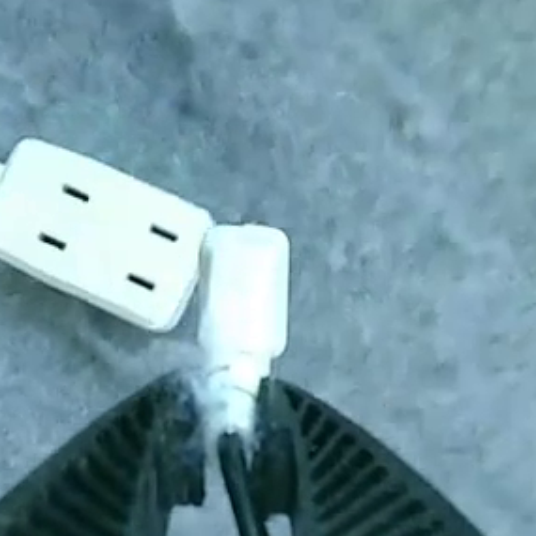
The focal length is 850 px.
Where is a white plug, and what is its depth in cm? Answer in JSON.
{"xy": [245, 260], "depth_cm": 13.1}
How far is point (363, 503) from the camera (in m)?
0.101
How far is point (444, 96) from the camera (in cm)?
21.2
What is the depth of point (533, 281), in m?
0.205
